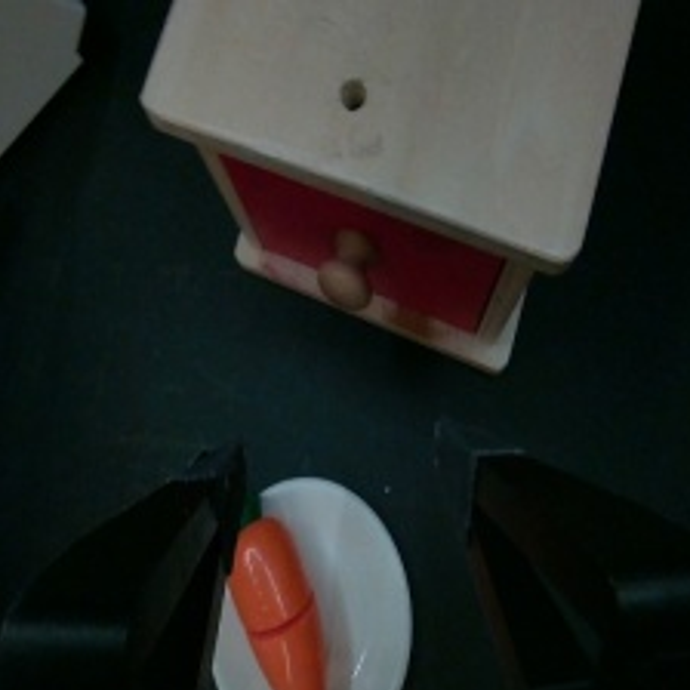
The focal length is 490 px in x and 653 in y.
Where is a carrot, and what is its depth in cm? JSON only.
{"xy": [309, 620], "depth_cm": 22.2}
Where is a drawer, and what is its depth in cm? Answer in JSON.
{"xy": [398, 109], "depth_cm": 15.6}
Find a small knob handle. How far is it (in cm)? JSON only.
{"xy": [343, 281], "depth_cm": 20.1}
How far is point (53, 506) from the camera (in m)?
0.29
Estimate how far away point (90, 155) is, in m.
0.32
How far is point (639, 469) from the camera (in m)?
0.23
